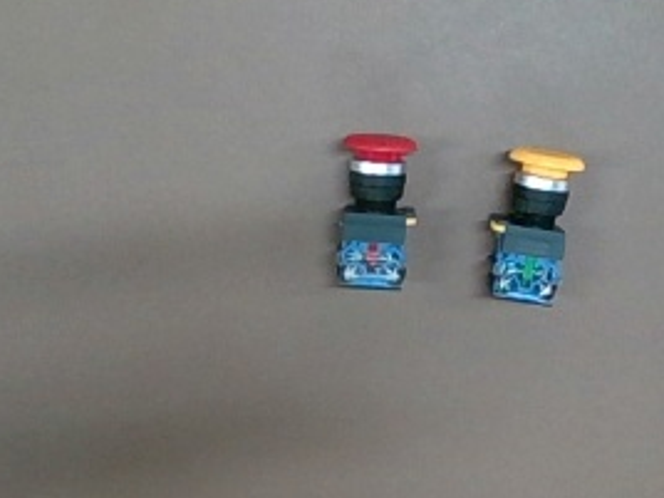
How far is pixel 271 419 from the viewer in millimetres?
541

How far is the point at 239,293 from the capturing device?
0.532m

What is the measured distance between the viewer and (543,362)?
0.531 metres

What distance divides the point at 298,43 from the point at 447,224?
0.122 metres

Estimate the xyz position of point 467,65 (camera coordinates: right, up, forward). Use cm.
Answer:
(7.1, 9.4, 51.0)

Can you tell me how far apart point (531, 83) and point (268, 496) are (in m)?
0.273

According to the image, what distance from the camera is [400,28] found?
508 millimetres

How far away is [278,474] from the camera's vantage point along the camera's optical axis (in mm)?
546

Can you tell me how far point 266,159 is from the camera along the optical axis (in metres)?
0.521

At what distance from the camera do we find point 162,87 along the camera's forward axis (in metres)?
0.518

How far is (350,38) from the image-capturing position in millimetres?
510

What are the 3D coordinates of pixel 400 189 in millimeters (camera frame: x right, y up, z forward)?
(35, 29, 497)

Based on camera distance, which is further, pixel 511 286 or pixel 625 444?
pixel 625 444

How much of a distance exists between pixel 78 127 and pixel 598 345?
30.6 centimetres

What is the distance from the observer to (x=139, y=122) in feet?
1.709

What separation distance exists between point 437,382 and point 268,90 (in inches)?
7.21

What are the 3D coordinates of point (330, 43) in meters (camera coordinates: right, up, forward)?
(0.000, 0.105, 0.511)

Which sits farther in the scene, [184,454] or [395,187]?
[184,454]

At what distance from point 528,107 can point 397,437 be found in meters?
0.195

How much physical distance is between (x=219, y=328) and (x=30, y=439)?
129 millimetres

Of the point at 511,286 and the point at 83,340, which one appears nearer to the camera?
the point at 511,286
